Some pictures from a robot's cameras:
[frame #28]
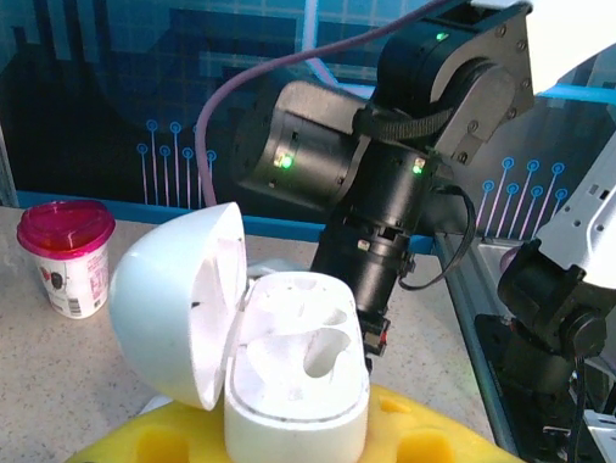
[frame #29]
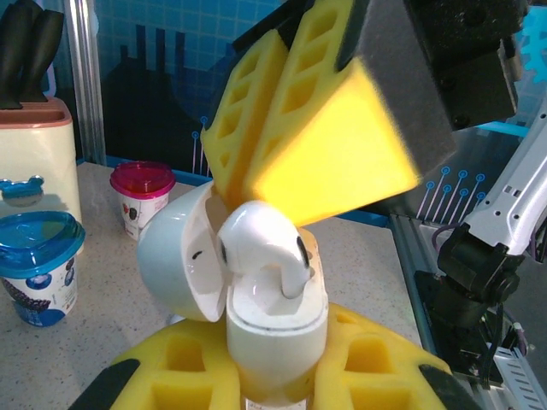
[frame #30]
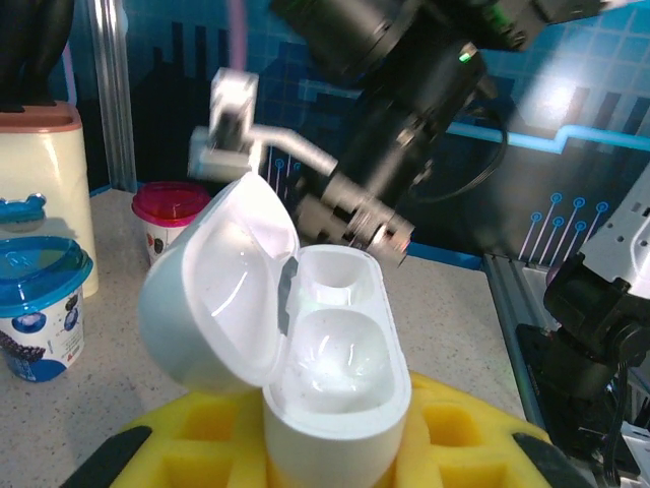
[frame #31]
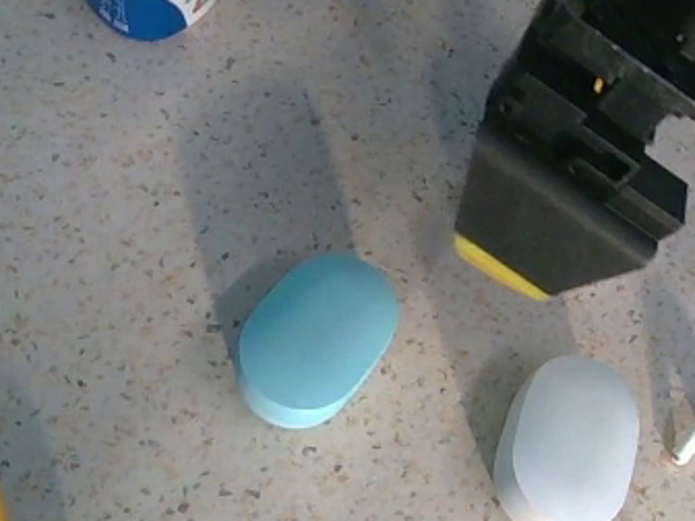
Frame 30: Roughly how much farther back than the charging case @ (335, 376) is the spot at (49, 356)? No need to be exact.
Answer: 0.28m
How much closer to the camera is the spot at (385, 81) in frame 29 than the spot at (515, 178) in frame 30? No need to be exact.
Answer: 0.58m
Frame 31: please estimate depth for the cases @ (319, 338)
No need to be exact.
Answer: 0.25m
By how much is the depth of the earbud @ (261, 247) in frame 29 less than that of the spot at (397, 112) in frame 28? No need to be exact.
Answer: 0.20m
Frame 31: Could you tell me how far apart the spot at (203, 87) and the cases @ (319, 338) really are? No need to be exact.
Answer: 0.13m
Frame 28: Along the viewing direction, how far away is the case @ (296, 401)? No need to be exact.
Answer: 0.06m
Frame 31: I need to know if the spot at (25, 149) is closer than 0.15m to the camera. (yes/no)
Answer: No
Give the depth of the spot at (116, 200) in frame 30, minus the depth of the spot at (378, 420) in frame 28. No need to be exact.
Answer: 0.64m
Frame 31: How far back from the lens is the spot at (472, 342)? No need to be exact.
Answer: 0.29m
